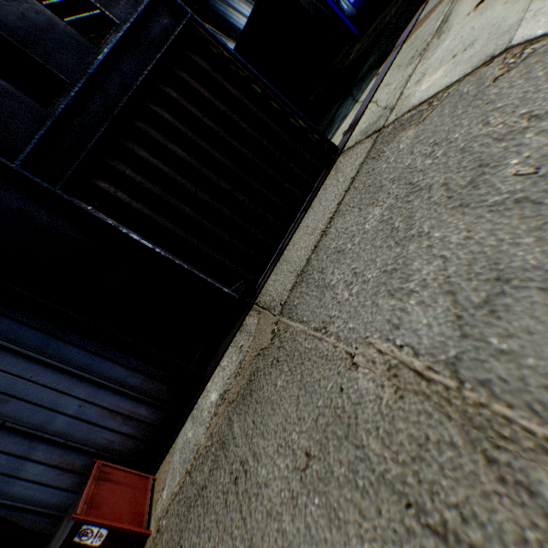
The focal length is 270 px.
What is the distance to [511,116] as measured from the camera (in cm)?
301

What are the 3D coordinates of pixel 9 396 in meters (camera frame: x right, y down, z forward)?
(-4.92, 2.27, 5.10)

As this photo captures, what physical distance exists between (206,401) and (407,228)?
4.86 meters

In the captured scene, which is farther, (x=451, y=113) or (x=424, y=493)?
(x=451, y=113)

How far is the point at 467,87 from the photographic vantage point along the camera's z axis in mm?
3809

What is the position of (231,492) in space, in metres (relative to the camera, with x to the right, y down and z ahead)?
(-0.51, 2.66, 3.33)

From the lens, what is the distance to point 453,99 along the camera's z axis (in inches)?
156

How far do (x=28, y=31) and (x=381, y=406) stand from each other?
7.99 m

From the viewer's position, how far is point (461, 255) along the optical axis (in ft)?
8.52

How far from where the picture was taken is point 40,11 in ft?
16.1

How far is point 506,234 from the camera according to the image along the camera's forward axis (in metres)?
2.40

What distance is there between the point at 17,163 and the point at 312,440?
6440 millimetres

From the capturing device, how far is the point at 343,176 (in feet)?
19.5

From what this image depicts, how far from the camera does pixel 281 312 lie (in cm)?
490

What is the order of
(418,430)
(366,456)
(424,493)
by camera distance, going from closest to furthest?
(424,493)
(418,430)
(366,456)

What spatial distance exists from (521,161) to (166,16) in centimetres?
693

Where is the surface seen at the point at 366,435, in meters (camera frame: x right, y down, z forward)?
(0.77, 1.34, 2.27)

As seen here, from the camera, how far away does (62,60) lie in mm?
5059

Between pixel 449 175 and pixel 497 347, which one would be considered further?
pixel 449 175

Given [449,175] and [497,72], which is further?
[497,72]

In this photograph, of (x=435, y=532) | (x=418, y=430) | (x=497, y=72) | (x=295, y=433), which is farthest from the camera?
(x=497, y=72)

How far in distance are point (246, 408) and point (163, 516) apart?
92.6 inches

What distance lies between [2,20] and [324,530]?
338 inches
